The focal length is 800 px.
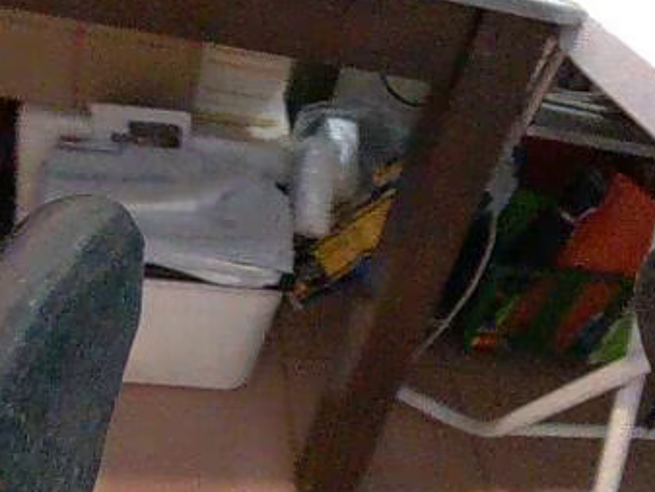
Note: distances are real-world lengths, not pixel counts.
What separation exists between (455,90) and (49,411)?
0.603 meters

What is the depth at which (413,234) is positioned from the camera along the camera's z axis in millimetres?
750

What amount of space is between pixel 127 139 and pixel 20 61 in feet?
0.547

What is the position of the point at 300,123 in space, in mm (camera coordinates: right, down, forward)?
(-39, -183, 1166)

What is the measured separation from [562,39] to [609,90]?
73 mm

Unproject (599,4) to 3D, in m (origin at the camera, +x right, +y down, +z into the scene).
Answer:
(0.221, -0.196, 0.622)

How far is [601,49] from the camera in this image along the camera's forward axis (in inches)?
23.25

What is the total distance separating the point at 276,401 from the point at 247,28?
2.238 feet

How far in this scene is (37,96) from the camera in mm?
1059

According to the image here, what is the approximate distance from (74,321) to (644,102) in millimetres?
535

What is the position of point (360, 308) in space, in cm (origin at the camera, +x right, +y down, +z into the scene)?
(3.6, 6.5, 84.9)

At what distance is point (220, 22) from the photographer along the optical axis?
0.564 metres

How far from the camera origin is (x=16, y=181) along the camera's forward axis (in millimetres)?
1187

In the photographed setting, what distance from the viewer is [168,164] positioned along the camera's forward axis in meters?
1.061

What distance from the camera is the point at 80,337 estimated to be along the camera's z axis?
80mm

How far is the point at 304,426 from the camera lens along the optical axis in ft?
3.659

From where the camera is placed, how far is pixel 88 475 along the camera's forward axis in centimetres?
8.8

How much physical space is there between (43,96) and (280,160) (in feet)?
1.087
